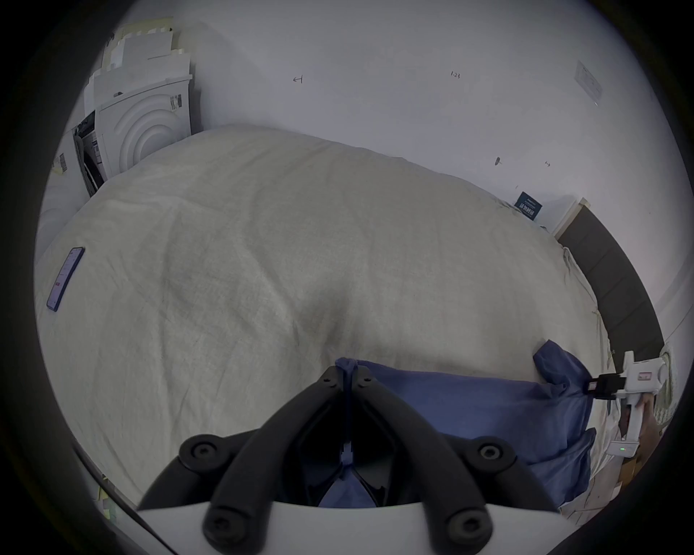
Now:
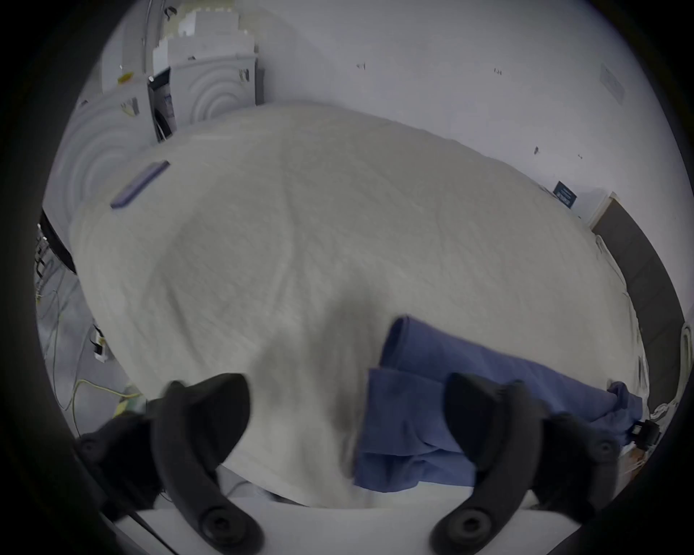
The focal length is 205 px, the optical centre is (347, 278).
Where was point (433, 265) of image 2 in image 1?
hidden
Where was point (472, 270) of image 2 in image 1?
hidden
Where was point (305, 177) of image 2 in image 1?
[179, 296]
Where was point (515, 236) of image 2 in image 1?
[449, 326]
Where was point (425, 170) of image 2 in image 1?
[334, 241]
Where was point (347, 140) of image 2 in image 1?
[246, 202]
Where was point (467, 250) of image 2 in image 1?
hidden
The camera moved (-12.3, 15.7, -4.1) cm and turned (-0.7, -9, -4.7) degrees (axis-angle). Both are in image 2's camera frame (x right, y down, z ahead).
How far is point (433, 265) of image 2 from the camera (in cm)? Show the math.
Same point in image 1: hidden, so can't triangulate
Estimated depth ≈ 21.3 cm
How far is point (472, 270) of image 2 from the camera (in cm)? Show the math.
Same point in image 1: hidden, so can't triangulate
Estimated depth ≈ 21.8 cm
